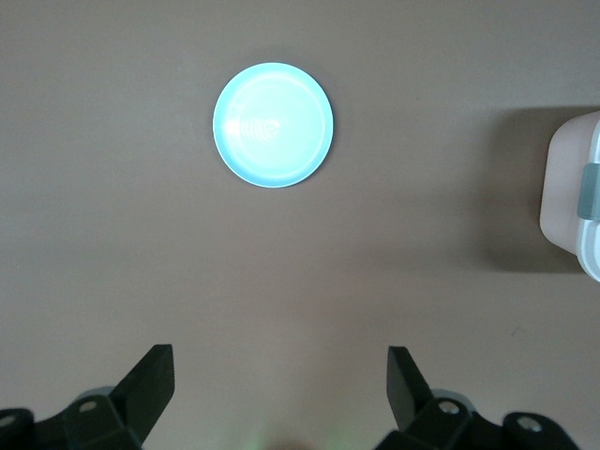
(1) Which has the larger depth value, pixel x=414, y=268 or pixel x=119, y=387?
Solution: Pixel x=414, y=268
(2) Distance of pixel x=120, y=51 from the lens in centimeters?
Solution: Approx. 56.4 centimetres
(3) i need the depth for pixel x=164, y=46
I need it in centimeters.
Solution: Approx. 55.8 centimetres
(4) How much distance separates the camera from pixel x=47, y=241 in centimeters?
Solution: Approx. 63.6 centimetres
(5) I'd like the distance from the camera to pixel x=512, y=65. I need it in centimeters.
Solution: Approx. 53.0 centimetres
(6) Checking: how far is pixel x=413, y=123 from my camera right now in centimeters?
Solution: Approx. 55.6 centimetres
